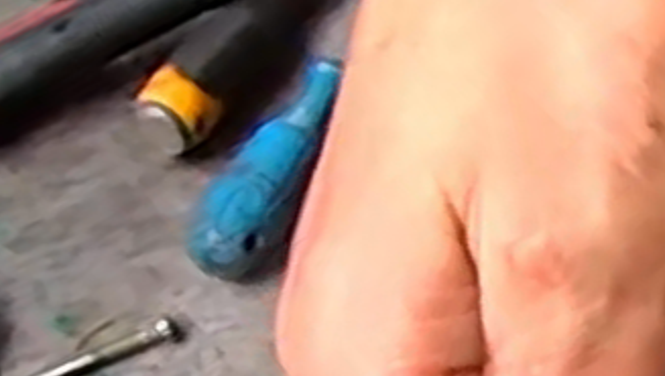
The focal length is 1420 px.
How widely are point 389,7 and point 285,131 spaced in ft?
0.994

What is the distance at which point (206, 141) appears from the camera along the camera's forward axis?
1.689ft

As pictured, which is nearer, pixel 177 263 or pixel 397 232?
pixel 397 232

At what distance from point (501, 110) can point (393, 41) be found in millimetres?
23

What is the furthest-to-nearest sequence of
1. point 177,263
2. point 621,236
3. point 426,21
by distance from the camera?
1. point 177,263
2. point 426,21
3. point 621,236

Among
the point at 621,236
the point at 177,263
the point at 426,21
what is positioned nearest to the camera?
the point at 621,236

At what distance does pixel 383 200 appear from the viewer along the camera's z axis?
181 mm

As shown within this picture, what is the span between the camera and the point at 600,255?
16.4 cm

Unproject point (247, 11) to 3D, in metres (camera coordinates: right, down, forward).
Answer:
(-0.032, -0.066, 0.531)

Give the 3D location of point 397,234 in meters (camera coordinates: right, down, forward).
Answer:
(0.008, 0.006, 0.178)

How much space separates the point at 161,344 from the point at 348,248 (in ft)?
0.948

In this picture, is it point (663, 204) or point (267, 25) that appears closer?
point (663, 204)

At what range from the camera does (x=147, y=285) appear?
0.482 meters

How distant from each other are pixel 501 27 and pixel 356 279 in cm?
3.7

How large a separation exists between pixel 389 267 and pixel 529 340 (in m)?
0.020

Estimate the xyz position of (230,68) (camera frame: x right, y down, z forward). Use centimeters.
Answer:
(-3.7, -4.4, 52.1)

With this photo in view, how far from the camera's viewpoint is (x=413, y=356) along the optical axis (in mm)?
179

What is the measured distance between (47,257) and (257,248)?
7.7cm

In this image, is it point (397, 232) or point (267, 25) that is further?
point (267, 25)

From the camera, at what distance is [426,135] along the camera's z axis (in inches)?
6.92

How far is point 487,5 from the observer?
0.596 ft

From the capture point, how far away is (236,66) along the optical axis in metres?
0.524

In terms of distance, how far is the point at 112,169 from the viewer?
0.518 m
